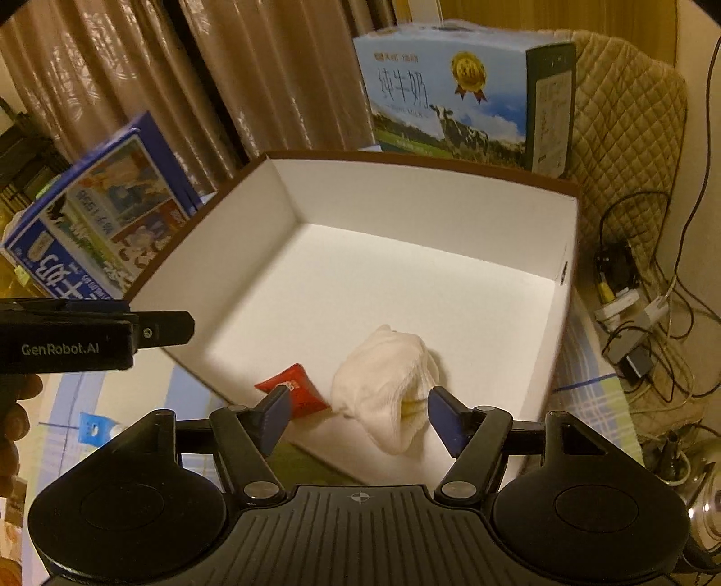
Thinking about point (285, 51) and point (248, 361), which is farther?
point (285, 51)

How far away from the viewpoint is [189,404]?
324mm

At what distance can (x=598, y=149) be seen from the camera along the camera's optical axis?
0.44m

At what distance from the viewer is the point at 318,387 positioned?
0.30 m

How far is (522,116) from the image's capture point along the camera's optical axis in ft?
0.88

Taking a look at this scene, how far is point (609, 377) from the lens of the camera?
23.6 cm

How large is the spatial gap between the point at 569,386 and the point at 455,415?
0.21m

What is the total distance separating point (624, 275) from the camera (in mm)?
579

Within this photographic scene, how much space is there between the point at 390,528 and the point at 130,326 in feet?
0.45

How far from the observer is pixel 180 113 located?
114.0 centimetres

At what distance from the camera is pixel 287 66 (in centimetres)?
106.3

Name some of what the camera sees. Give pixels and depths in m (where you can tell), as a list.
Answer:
- red packet (295, 392)
- open box (433, 199): 0.305 m

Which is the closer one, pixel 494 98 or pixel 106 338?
pixel 106 338

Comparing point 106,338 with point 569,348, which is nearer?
point 106,338

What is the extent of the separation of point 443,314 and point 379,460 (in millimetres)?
147

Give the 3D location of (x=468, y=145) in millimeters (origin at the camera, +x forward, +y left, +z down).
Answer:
(360, -132, -202)

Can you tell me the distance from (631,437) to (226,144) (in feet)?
5.45

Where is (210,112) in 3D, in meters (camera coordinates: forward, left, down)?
(1.187, 0.658, -0.880)
